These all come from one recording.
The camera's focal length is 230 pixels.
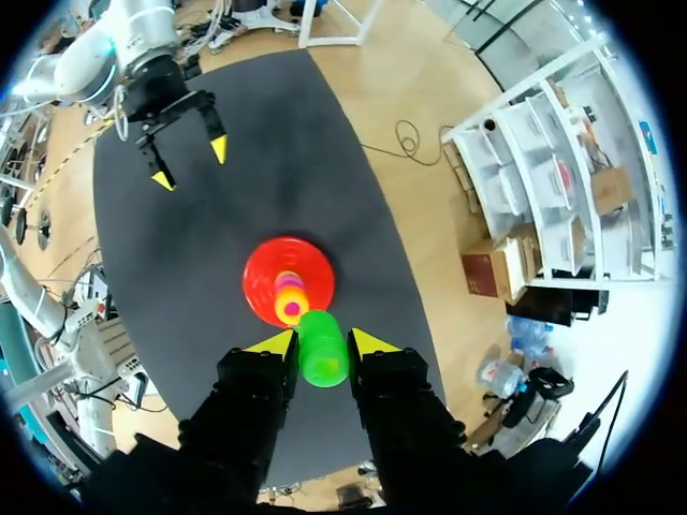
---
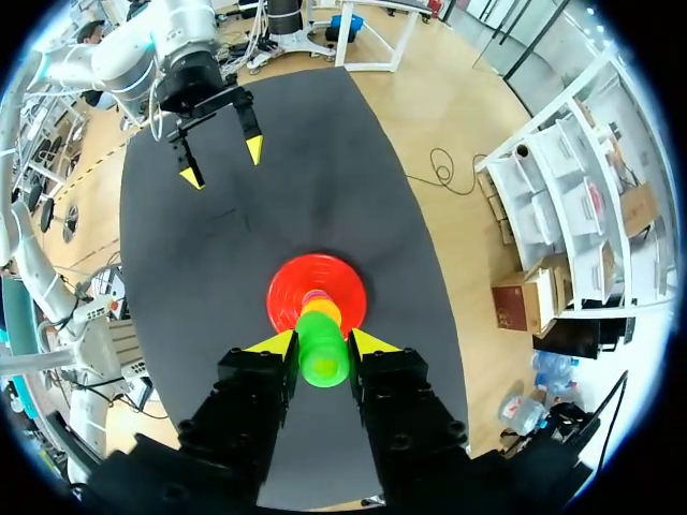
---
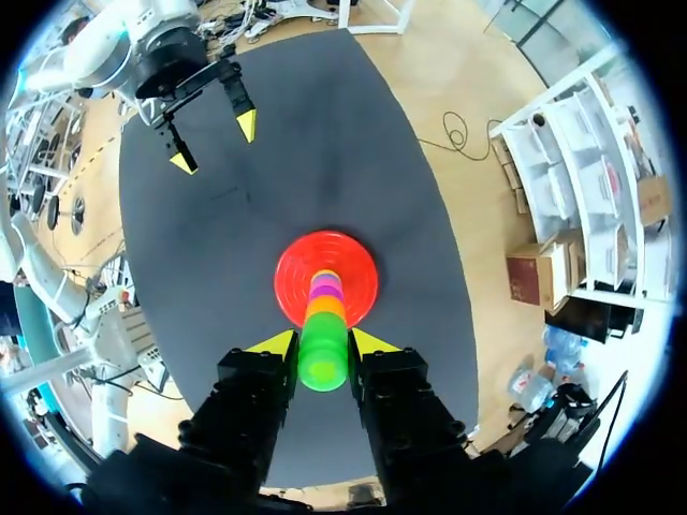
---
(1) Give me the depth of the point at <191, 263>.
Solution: 0.377 metres
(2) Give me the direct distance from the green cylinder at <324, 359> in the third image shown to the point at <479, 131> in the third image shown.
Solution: 1.595 metres
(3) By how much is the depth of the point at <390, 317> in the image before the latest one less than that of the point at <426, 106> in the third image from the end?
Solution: 0.933 metres
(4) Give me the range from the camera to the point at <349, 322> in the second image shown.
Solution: 0.372 metres
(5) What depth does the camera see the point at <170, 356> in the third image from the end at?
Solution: 0.373 metres
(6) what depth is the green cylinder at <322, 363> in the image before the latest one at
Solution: 0.099 metres
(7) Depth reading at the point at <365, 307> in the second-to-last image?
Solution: 0.378 metres
